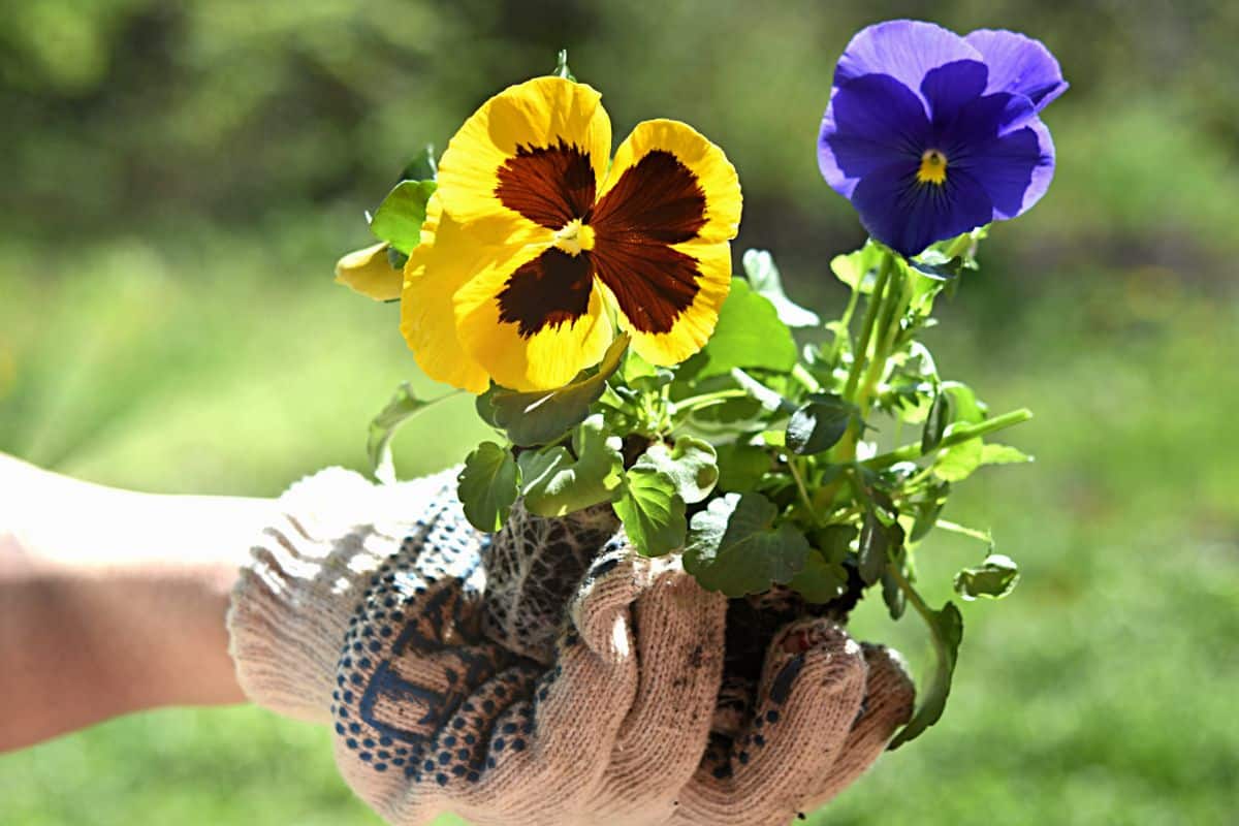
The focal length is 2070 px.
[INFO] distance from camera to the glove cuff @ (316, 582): 56.6 cm
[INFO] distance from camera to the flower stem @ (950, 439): 51.5 cm
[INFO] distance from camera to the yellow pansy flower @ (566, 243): 46.4 cm
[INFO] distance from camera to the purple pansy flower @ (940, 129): 47.8 cm
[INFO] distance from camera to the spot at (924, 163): 47.8 cm
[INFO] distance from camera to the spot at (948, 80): 47.2 cm
